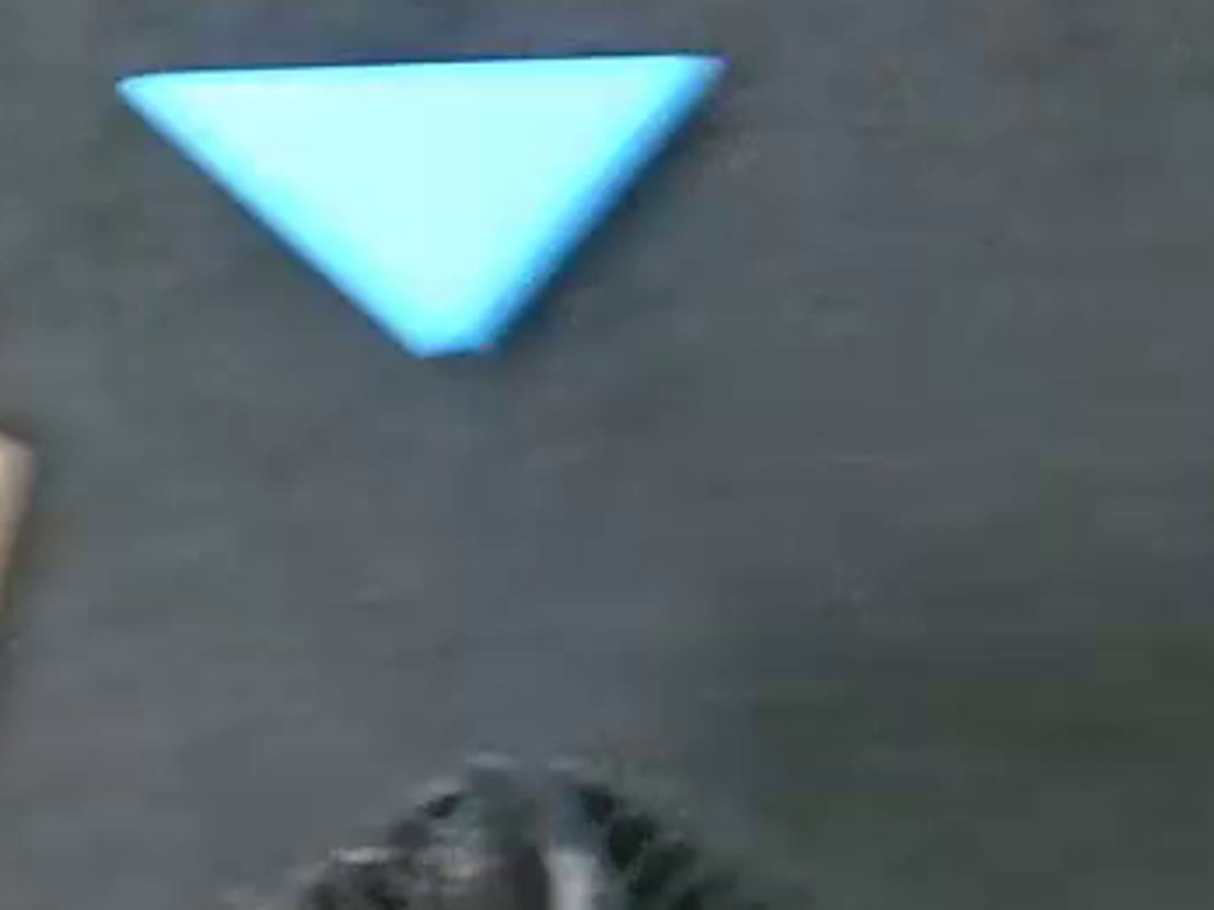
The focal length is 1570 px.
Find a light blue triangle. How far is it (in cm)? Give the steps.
Pixel: (428, 173)
Edges: (421, 64), (433, 354)
Span in the image = sqrt((433 - 421)^2 + (354 - 64)^2) = 290 px
Physical span ≈ 2.4 cm
Depth = focal length * physical span / span in the image = 1570 * 2.4 / 290 = 13.0 cm
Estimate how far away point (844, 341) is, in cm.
14.8
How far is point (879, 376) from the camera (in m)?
0.148
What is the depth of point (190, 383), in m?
0.145
